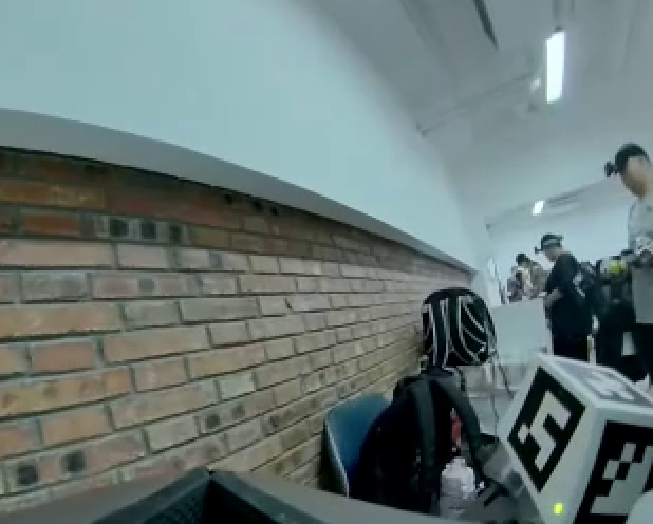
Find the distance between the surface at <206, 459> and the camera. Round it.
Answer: About 52 cm.
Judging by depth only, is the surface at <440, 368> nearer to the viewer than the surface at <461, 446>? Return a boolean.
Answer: False
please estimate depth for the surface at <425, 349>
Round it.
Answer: About 172 cm.
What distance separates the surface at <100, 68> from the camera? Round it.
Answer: About 42 cm.
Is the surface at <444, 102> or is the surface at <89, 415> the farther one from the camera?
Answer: The surface at <444, 102>.
